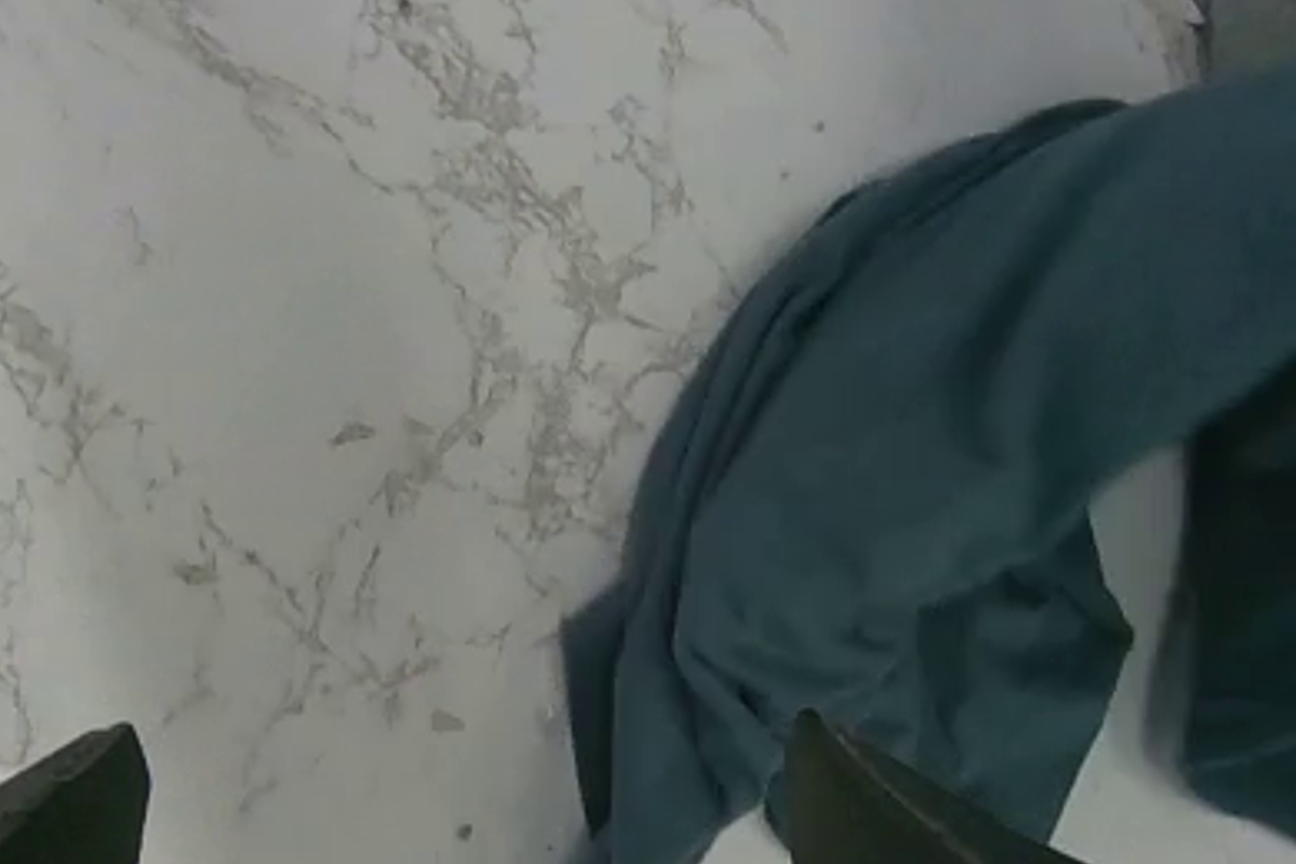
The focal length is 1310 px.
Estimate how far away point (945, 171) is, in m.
0.427
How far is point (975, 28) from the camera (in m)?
0.461
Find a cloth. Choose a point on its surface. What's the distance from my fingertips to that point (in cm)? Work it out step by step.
Where the fingertips would meet: at (456, 752), depth ~ 14.9 cm
Cloth: at (1261, 270), depth ~ 32.7 cm
Ahead = object depth - fingertip depth = 32.7 - 14.9 = 17.8 cm
Right of the fingertips ~ 20.2 cm
Down from the fingertips ~ -9.9 cm
Distance = sqrt(ahead**2 + right**2 + down**2) = sqrt(17.8**2 + 20.2**2 + (-9.9)**2) = 28.7 cm
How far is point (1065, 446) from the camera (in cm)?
34.7
